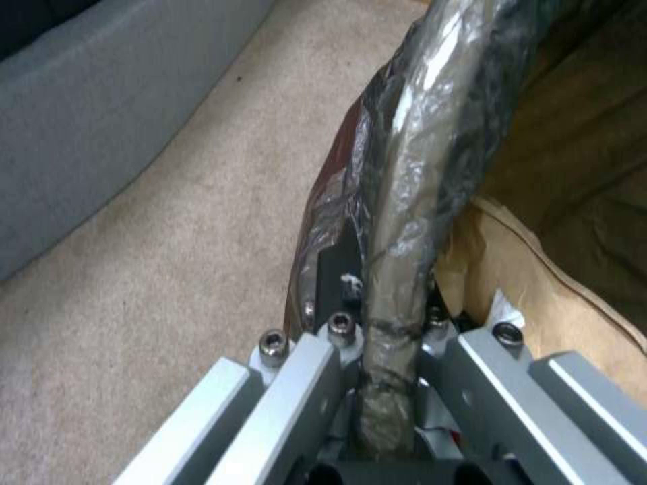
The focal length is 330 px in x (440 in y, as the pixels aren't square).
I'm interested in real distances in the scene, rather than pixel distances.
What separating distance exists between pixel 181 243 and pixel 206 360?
0.139m

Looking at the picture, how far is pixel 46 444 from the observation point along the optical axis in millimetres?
324

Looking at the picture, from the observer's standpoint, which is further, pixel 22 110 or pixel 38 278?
pixel 38 278

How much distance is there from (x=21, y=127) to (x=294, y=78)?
0.434 meters

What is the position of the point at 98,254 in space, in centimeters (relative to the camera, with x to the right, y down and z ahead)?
(-30.2, 1.1, 43.2)

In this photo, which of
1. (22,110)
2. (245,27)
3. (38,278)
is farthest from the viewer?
(245,27)

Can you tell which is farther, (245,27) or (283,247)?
(245,27)

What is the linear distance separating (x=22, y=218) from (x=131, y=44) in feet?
0.689

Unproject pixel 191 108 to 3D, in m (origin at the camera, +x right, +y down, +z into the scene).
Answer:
(-0.231, -0.178, 0.568)

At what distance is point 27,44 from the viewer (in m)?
0.348

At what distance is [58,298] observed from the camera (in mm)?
399

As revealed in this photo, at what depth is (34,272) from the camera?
0.415 metres

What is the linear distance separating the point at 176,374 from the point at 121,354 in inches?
2.74

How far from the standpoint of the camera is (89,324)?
38.7cm

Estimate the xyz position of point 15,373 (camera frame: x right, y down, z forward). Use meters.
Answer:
(-0.341, 0.108, 0.354)

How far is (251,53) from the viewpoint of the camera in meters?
0.687

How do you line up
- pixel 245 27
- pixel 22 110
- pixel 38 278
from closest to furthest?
pixel 22 110 → pixel 38 278 → pixel 245 27

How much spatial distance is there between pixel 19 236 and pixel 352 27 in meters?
0.687

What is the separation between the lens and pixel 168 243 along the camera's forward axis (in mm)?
447

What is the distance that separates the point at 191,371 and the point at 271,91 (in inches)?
16.56

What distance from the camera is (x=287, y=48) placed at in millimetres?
703

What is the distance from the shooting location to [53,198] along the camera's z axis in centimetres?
40.6
